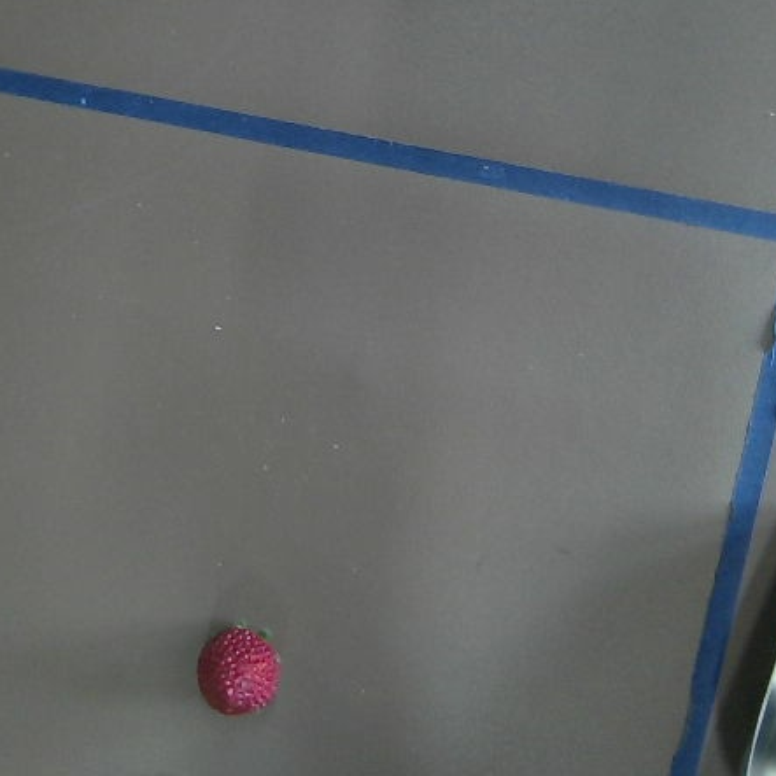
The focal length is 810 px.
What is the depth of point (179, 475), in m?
0.326
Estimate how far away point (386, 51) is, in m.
0.317
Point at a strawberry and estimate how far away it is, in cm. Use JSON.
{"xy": [239, 663], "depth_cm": 30.3}
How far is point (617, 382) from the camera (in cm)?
31.1
